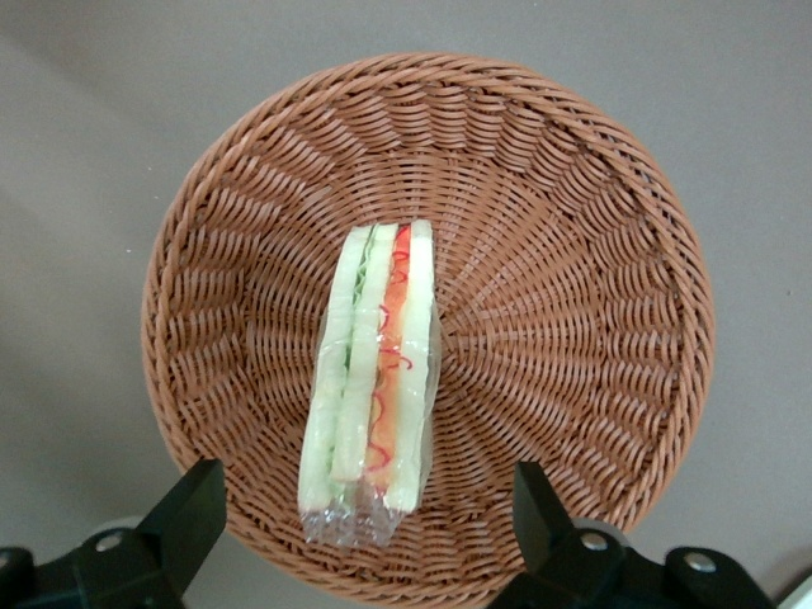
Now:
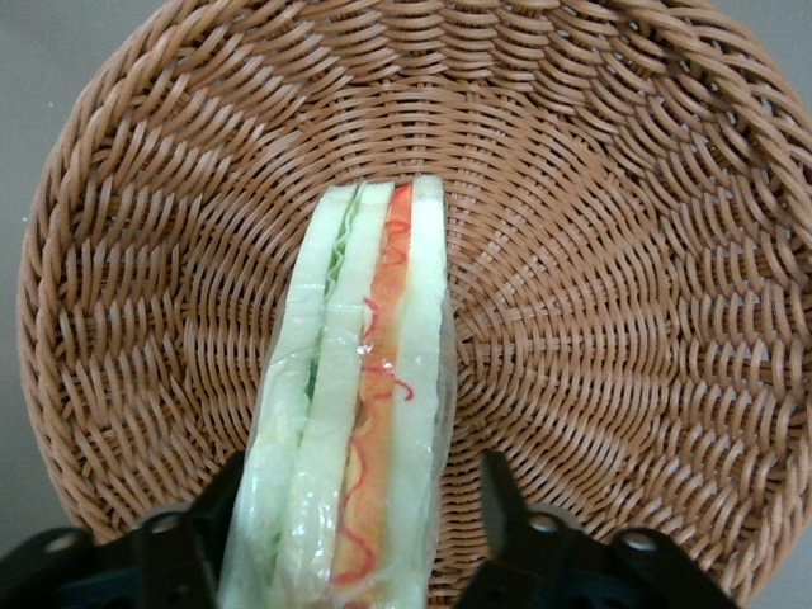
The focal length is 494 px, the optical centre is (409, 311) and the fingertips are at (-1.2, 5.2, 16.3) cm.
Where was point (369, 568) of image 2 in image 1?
[386, 463]
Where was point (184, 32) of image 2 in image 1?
[259, 132]
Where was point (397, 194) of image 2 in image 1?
[400, 233]
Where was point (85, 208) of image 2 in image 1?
[188, 246]
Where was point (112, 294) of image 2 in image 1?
[200, 305]
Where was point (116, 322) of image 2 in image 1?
[202, 325]
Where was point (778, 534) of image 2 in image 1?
[664, 461]
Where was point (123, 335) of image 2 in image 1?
[207, 334]
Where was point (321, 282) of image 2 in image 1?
[350, 294]
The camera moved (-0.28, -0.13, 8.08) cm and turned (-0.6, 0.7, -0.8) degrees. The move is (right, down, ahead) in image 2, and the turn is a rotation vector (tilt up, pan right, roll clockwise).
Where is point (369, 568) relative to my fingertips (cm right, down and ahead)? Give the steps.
In image 1: (386, 463)
Lens distortion: small
Corrected for the turn = (386, 463) rotated by (0.6, -0.7, 0.8) degrees = (378, 457)
Parallax in y = 457 - 568 = -111 px
Pixels from centre = 457 - 311 = 146 px
Depth = (focal length · move down - pixels from centre · move ahead) / parallax = (494 · (-0.13) - 146 · 8.08) / (-111) = (-64.22 - 1179.68) / (-111) = -1243.9 / (-111) = 11.2 cm
Right of the camera = (x - centre x) · depth / focal length = (369 - 409) · 11.2 / 494 = -0.9 cm
Down from the camera = (y - centre y) · depth / focal length = (568 - 311) · 11.2 / 494 = 5.8 cm
From the fingertips = (right, down, depth) - fingertips = (-0.9, 5.8, 11.2) - (-1.2, 5.2, 16.3) = (0.3, 0.6, -5.1) cm
If I closed now, would that point be between the fingertips? no
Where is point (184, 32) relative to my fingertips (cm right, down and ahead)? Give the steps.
In image 1: (259, 132)
Lens distortion: small
Corrected for the turn = (259, 132) rotated by (0.6, -0.7, 0.8) degrees = (254, 123)
Parallax in y = 123 - 32 = 91 px
Pixels from centre = 123 - 311 = -188 px
Depth = (focal length · move down - pixels from centre · move ahead) / parallax = (494 · (-0.13) - (-188) · 8.08) / 91 = (-64.22 - (-1519.04)) / 91 = 1454.82 / 91 = 16.0 cm
Right of the camera = (x - centre x) · depth / focal length = (184 - 409) · 16.0 / 494 = -7.3 cm
Down from the camera = (y - centre y) · depth / focal length = (32 - 311) · 16.0 / 494 = -9.0 cm
From the fingertips = (right, down, depth) - fingertips = (-7.3, -9.0, 16.0) - (-1.2, 5.2, 16.3) = (-6.1, -14.2, -0.3) cm
If I closed now, would that point be between the fingertips? no
